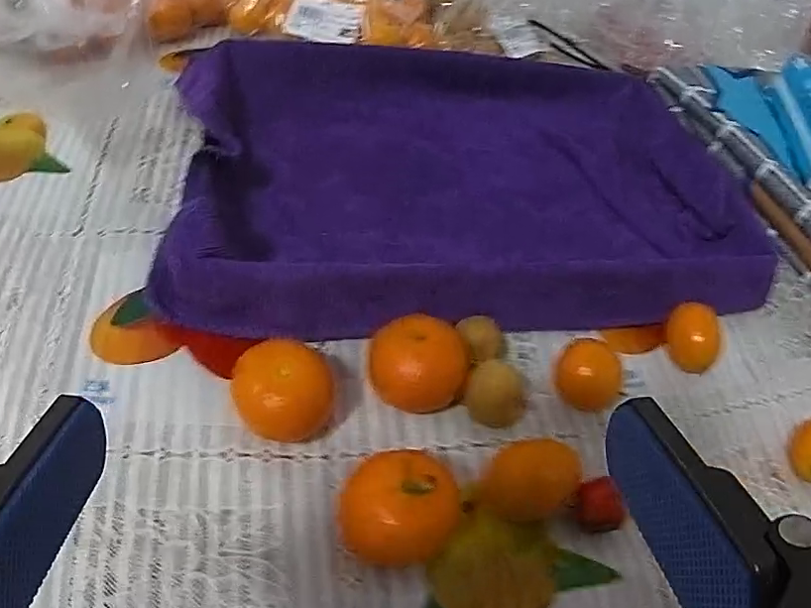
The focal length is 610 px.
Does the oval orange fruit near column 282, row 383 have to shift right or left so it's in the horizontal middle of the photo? right
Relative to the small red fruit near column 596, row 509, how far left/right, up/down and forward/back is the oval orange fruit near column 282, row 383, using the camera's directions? left 119 mm, up 51 mm, forward 14 mm
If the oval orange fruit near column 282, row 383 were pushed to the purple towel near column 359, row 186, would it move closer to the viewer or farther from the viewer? farther
